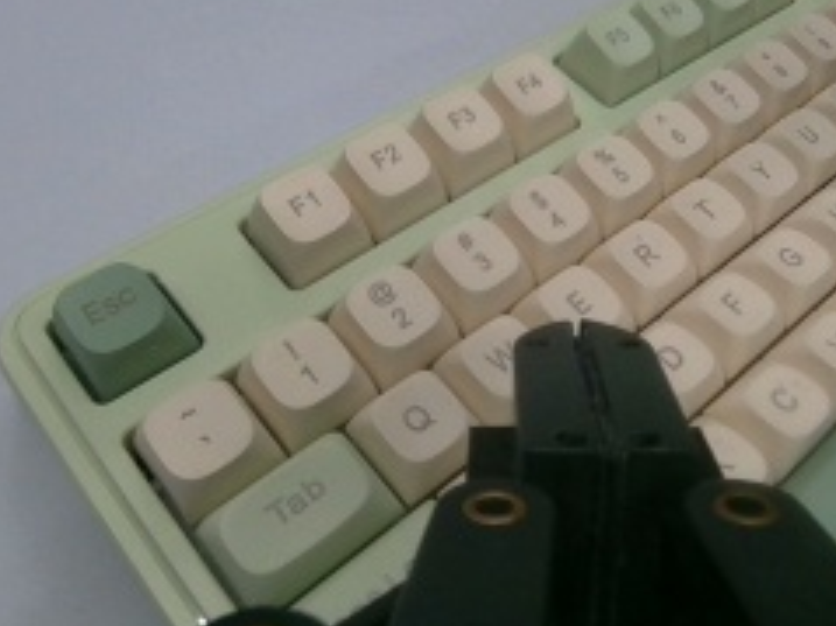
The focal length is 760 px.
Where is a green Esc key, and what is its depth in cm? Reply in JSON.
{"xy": [124, 333], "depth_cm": 12.3}
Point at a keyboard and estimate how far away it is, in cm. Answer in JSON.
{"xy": [659, 180], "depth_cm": 16.0}
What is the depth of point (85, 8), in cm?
22.9
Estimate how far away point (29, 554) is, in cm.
13.9
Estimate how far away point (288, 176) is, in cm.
14.2
